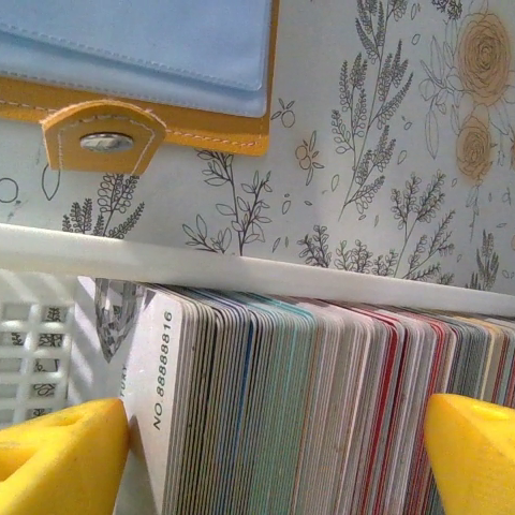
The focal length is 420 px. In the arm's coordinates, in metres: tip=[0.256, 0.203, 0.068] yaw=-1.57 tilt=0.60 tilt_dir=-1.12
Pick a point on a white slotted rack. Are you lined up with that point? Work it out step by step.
White slotted rack: at (249, 269)
Going straight down, the gripper lands at: (277, 416)
Error right in the image ≈ 0.002 m
Error up in the image ≈ 0.030 m
Image right, in the arm's axes = (cos(yaw), sin(yaw)) = (cos(-1.57), sin(-1.57)) = (0.001, -1.000)
Image up, in the arm's axes = (-sin(yaw), cos(yaw)) = (1.000, 0.001)
Move = error right · image right + error up · image up = 0.002 · (0.001, -1.000) + 0.030 · (1.000, 0.001) = (0.030, -0.002) m
Target = tip + move = (0.256, 0.203) + (0.030, -0.002) = (0.286, 0.201) m
Length of the move = √(0.030² + (-0.002)²) = 0.030 m
Lined up (within 0.02 m)? 0.030 ≥ 0.02, so no
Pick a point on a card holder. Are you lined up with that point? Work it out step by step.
Card holder: at (99, 47)
Going straight down, the gripper lands at: (277, 416)
Error right in the image ≈ -0.022 m
Error up in the image ≈ 0.086 m
Image right, in the arm's axes = (cos(yaw), sin(yaw)) = (cos(-1.57), sin(-1.57)) = (0.001, -1.000)
Image up, in the arm's axes = (-sin(yaw), cos(yaw)) = (1.000, 0.001)
Move = error right · image right + error up · image up = -0.022 · (0.001, -1.000) + 0.086 · (1.000, 0.001) = (0.086, 0.022) m
Target = tip + move = (0.256, 0.203) + (0.086, 0.022) = (0.342, 0.225) m
Length of the move = √(0.086² + 0.022²) = 0.089 m
Lined up (within 0.02 m)? 0.089 ≥ 0.02, so no
